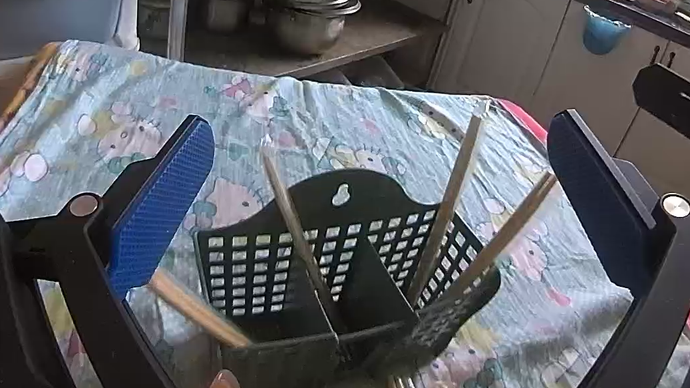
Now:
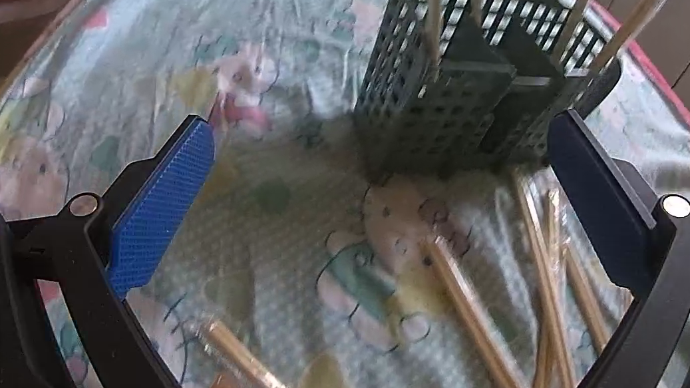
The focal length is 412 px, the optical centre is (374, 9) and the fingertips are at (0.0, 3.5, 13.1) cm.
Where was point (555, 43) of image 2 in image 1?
[418, 256]
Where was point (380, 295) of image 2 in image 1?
out of view
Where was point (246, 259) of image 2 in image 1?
out of view
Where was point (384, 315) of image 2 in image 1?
out of view
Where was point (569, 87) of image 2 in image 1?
[425, 320]
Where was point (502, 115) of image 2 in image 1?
[356, 346]
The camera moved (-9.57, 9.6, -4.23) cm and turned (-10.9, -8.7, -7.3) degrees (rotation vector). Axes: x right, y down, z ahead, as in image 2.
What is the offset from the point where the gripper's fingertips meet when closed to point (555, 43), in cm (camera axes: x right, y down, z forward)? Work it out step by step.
In image 1: (418, 256)
Lens distortion: too large to triangulate
Estimated depth ~ 33.6 cm
Right of the camera ~ 15.9 cm
Down from the camera ~ 3.0 cm
Offset = (right, down, depth) - fingertips = (15.9, 3.0, 33.6) - (0.0, 3.5, 13.1) = (15.9, -0.5, 20.5) cm
Is that point where the fingertips would close? no
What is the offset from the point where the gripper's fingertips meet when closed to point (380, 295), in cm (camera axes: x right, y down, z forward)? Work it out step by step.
In image 1: out of view, so can't triangulate
Estimated depth ~ 19.2 cm
Right of the camera ~ 0.3 cm
Down from the camera ~ 16.2 cm
Offset = (right, down, depth) - fingertips = (0.3, 16.2, 19.2) - (0.0, 3.5, 13.1) = (0.3, 12.7, 6.1) cm
Is that point where the fingertips would close? no
